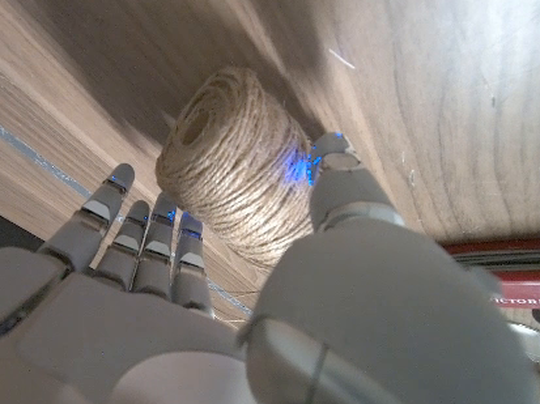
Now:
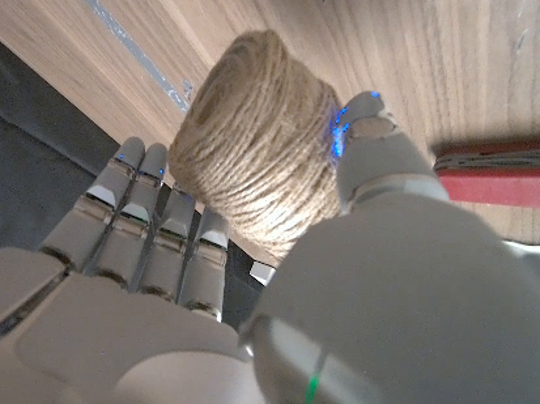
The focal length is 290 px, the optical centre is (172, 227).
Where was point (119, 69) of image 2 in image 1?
[67, 203]
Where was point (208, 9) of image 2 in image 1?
[142, 160]
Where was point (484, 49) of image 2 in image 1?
[385, 184]
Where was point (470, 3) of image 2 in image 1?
[362, 154]
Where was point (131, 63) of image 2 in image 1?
[78, 198]
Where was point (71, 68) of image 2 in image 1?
[20, 203]
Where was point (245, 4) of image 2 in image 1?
hidden
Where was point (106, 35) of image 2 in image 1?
[51, 179]
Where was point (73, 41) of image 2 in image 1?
[19, 183]
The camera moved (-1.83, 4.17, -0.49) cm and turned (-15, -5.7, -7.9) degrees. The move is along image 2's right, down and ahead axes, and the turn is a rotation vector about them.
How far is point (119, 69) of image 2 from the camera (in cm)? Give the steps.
Match in image 1: (67, 203)
Lens distortion: small, but non-square pixels can throw off triangulation
Estimated depth ≈ 35.3 cm
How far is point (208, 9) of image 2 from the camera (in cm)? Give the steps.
Match in image 1: (142, 160)
Lens distortion: small, but non-square pixels can throw off triangulation
Estimated depth ≈ 22.1 cm
